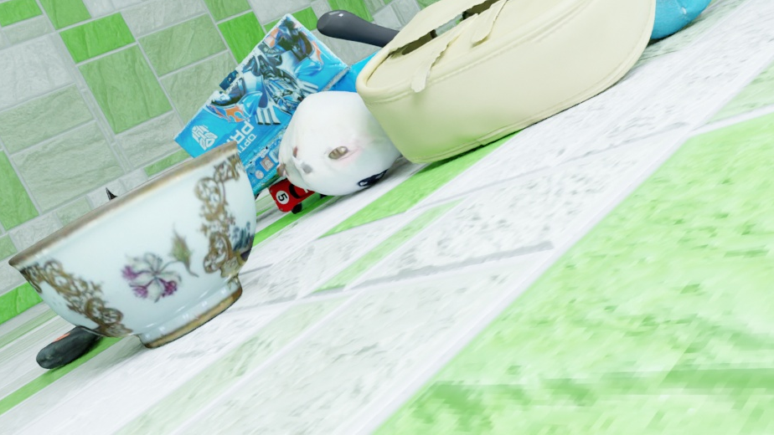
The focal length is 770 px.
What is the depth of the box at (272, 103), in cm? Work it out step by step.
Opposite edges: (305, 27), (190, 156)
Actual size across the line of sight ≈ 19.5 cm
Size in pixels = √((305 − 190)² + (156 − 27)²) = 173 px
Depth = focal length × actual size ÷ size in pixels = 770 × 19.5 ÷ 173 = 86.8 cm
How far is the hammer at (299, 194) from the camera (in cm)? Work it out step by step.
Opposite edges: (105, 190), (342, 80)
Actual size across the line of sight ≈ 33.1 cm
Size in pixels = √((342 − 105)² + (190 − 80)²) = 261 px
Depth = focal length × actual size ÷ size in pixels = 770 × 33.1 ÷ 261 = 97.7 cm
